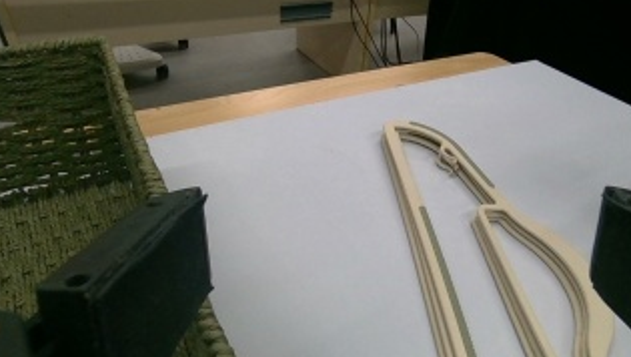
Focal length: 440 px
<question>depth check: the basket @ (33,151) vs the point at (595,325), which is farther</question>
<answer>The basket @ (33,151).</answer>
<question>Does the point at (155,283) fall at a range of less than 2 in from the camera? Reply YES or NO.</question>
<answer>NO.</answer>
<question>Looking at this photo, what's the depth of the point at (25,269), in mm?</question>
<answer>299 mm.</answer>
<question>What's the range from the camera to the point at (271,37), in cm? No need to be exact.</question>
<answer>237 cm.</answer>
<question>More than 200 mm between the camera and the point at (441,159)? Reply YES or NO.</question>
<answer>YES.</answer>
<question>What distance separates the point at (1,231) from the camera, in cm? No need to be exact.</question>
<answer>32 cm.</answer>
